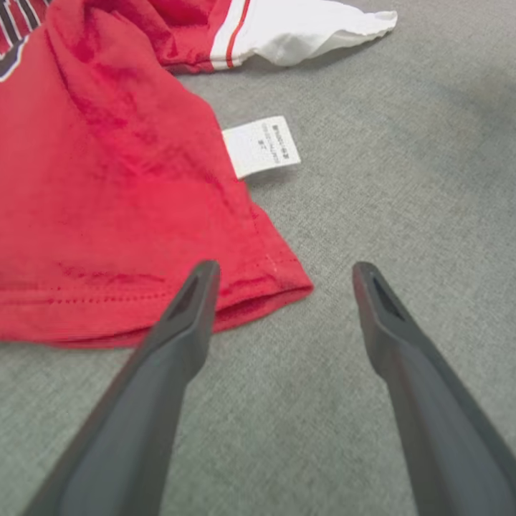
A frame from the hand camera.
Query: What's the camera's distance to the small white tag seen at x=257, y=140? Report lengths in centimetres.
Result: roughly 16.1 cm
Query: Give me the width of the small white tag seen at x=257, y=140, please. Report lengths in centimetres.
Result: roughly 3.0 cm
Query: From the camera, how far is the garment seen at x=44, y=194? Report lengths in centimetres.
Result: roughly 13.6 cm
